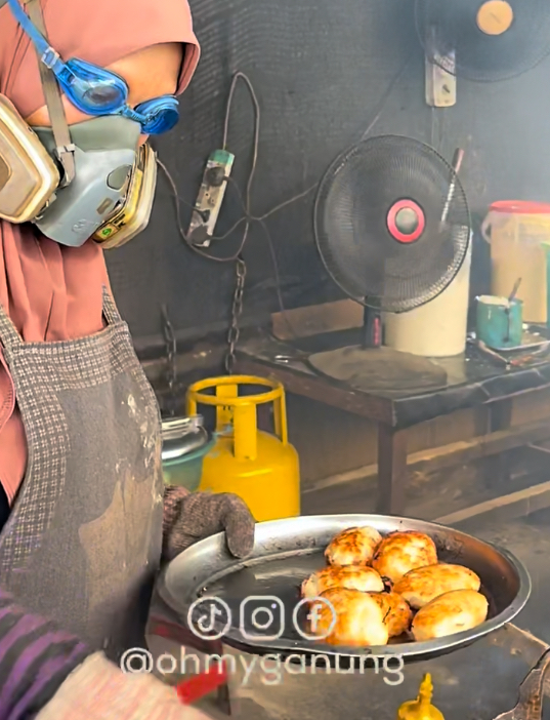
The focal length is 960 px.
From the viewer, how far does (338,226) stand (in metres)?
3.86

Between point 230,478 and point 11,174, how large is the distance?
6.62ft

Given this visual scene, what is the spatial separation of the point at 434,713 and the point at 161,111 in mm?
1245

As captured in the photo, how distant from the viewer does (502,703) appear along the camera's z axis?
272cm

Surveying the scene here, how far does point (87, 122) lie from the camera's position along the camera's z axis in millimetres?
1594

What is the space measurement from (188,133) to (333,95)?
2.69 feet

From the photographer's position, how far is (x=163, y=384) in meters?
4.22

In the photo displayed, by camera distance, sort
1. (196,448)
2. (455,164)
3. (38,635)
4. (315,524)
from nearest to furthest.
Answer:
(38,635)
(315,524)
(196,448)
(455,164)

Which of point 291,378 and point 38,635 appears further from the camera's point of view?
point 291,378

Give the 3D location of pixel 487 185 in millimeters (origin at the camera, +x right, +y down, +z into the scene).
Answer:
(1173, -967, 5316)

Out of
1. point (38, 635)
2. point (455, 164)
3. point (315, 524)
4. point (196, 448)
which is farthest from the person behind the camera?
point (455, 164)

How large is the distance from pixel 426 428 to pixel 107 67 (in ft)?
12.8

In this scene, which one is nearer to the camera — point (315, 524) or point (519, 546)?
point (315, 524)

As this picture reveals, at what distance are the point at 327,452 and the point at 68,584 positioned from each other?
3272 millimetres

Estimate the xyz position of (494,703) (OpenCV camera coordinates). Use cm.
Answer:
(62, 97, 276)

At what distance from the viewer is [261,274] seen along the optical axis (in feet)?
14.7

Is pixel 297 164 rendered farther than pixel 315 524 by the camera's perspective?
Yes

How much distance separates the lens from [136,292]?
13.4ft

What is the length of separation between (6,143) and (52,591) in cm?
73

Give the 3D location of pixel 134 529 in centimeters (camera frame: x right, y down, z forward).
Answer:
(-26, 31, 178)

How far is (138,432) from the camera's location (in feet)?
5.95

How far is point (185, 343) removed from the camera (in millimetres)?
4280

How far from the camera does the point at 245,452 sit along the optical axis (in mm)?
3449
